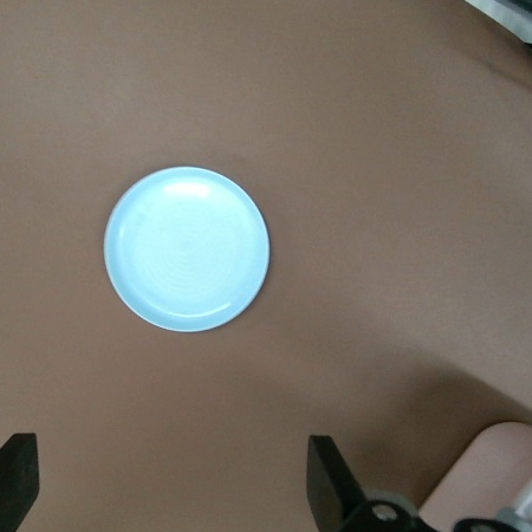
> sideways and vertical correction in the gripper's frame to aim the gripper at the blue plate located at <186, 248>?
left by 8 millimetres, up by 74 millimetres
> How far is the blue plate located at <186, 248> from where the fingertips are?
386 millimetres
